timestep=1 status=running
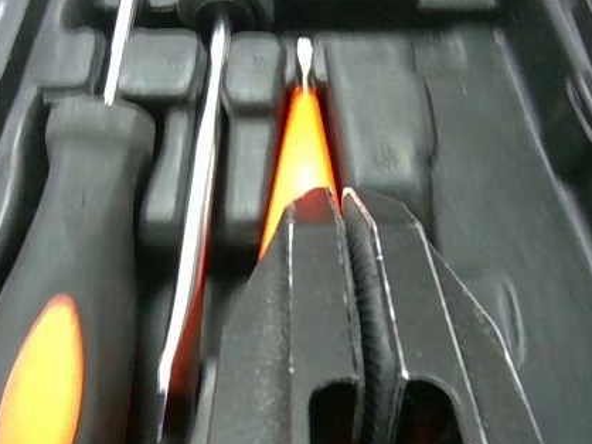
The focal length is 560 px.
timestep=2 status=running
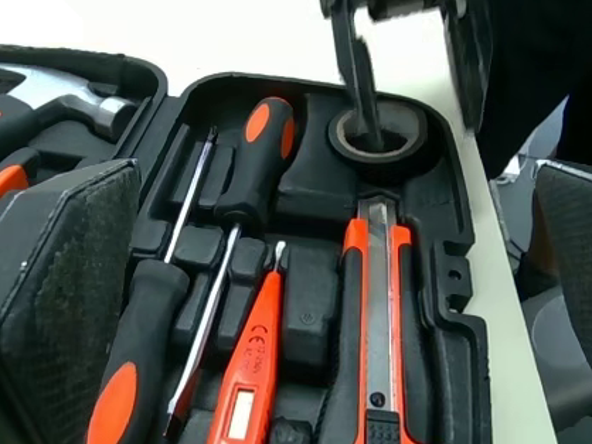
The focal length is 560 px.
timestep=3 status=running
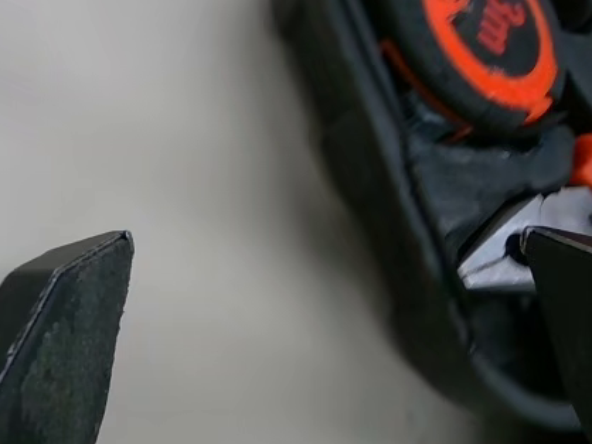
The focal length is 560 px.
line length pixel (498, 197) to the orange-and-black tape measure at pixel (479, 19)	4.4 cm
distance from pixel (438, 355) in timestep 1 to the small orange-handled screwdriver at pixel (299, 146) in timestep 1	6.2 cm
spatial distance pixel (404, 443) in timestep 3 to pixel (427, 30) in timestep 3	9.2 cm
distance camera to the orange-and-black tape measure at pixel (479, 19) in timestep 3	13.3 cm
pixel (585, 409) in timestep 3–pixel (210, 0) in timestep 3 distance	12.2 cm
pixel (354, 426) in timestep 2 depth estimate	18.3 cm
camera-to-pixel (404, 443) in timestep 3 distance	12.0 cm
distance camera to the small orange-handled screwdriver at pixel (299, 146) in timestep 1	11.2 cm
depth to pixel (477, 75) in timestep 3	12.7 cm
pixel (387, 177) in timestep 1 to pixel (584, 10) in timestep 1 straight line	6.6 cm
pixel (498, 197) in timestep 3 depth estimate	12.7 cm
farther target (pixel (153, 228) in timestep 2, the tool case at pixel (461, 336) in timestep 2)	pixel (153, 228) in timestep 2
